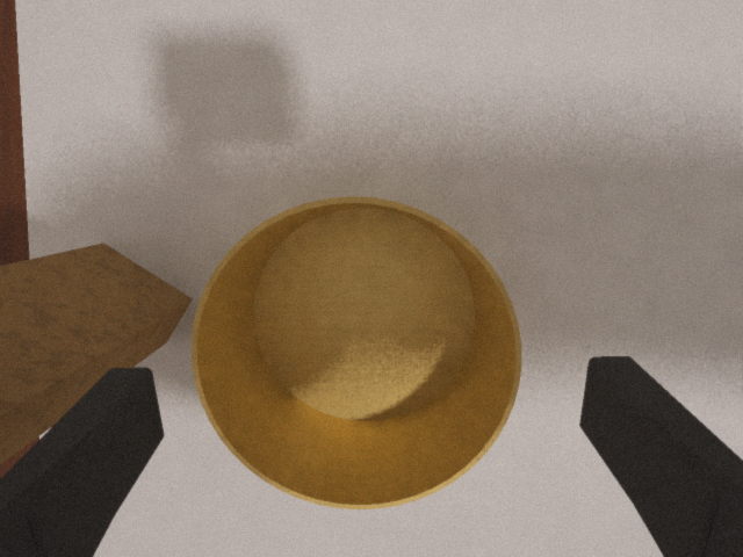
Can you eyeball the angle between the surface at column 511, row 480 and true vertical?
90°
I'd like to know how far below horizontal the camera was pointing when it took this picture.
78°
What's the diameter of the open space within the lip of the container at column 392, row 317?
85 mm
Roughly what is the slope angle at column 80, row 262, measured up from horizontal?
90°
